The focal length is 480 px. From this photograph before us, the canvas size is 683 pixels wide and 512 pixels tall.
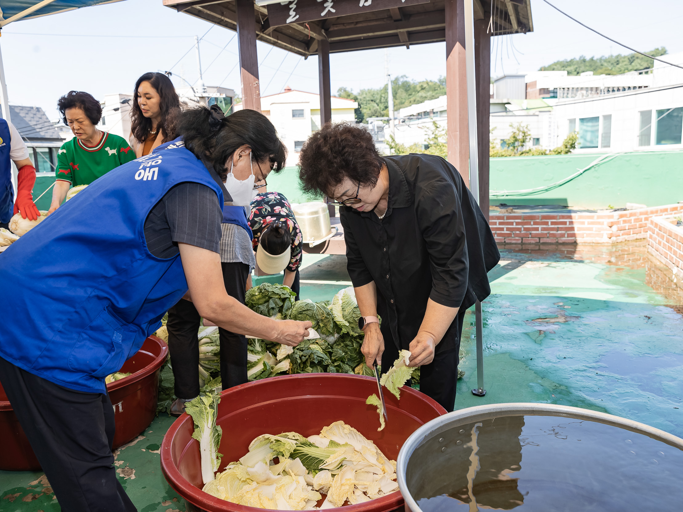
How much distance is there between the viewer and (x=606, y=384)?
142 inches

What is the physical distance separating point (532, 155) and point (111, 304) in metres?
15.1

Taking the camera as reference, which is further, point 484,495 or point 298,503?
point 298,503

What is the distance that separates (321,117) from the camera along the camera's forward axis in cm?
811

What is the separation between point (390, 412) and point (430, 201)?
1025 mm

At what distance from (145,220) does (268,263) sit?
2472 mm

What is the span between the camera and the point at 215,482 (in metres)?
2.02

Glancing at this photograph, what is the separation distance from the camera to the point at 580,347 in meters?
4.33

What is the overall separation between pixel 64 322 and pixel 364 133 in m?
1.33

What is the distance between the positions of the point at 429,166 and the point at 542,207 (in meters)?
9.60

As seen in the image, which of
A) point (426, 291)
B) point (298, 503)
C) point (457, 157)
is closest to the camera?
point (298, 503)

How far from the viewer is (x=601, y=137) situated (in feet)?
59.5

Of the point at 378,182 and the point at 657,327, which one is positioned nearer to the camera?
the point at 378,182

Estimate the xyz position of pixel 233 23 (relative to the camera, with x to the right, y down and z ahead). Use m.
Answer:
(-1.49, -3.23, 6.58)

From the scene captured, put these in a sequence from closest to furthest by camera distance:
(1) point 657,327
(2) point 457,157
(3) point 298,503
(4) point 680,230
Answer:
(3) point 298,503 < (1) point 657,327 < (2) point 457,157 < (4) point 680,230

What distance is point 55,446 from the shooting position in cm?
151

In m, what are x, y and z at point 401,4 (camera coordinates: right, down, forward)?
(0.65, -2.75, 5.20)

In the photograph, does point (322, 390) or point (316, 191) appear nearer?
point (316, 191)

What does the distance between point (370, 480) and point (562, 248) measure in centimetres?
785

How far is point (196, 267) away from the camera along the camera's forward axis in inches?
59.5

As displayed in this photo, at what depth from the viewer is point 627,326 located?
4.80 meters

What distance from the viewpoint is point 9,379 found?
1498 millimetres

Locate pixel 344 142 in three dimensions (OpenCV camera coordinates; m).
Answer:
(0.01, -0.46, 1.92)
